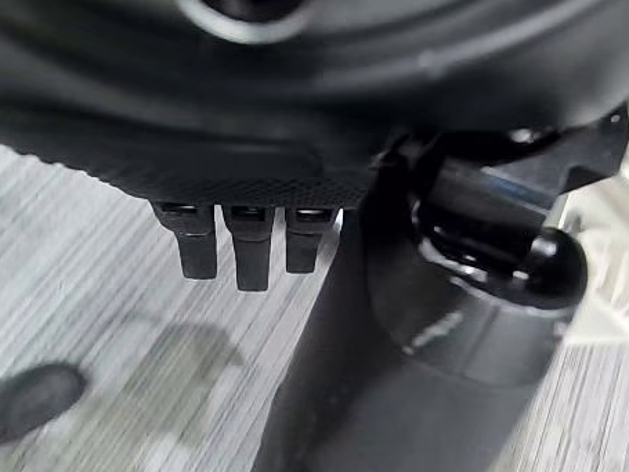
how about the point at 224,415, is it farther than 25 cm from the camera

Yes.

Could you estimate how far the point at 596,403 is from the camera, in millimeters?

About 846 mm.

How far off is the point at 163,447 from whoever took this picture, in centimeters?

About 54.9 cm.

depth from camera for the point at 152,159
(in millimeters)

About 66 mm.

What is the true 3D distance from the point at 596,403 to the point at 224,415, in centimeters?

About 75.3 cm.

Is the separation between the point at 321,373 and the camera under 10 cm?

Yes.

